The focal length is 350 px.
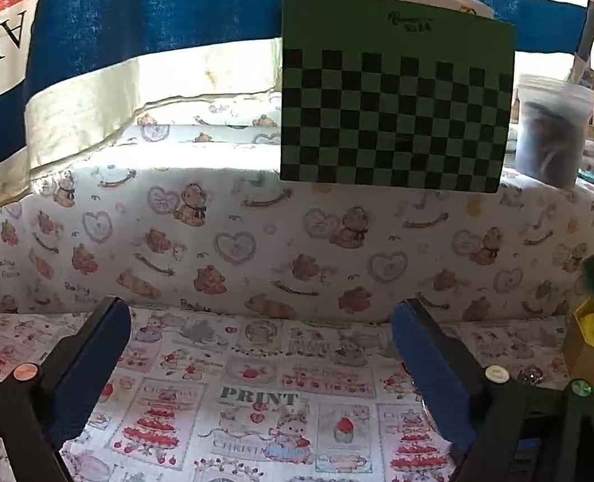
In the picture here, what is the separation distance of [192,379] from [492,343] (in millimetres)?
268

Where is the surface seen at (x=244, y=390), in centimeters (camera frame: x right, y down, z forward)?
(-3.5, 10.9, 23.3)

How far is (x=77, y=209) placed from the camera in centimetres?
27.6

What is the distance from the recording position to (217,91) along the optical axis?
0.23m

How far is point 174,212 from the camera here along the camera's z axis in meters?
0.28

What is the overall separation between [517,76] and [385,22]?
0.665 feet

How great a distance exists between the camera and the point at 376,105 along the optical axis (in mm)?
214

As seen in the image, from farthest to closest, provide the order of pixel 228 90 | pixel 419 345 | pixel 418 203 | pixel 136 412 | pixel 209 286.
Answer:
1. pixel 209 286
2. pixel 418 203
3. pixel 228 90
4. pixel 136 412
5. pixel 419 345

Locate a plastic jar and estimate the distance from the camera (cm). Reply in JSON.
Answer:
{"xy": [551, 135], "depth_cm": 26.0}

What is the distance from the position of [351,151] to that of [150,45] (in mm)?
165

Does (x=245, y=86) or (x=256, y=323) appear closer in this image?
(x=245, y=86)

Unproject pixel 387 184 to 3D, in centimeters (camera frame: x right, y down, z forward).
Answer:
(6.6, -3.9, 24.1)

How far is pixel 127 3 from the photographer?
162 mm

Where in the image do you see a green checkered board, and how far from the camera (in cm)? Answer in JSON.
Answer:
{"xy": [396, 110], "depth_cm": 21.5}

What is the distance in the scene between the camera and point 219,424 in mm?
201

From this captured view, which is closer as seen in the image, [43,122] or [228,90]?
[43,122]

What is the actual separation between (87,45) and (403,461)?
0.31 m

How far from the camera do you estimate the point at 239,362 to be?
0.26 metres

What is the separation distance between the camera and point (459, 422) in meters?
0.07
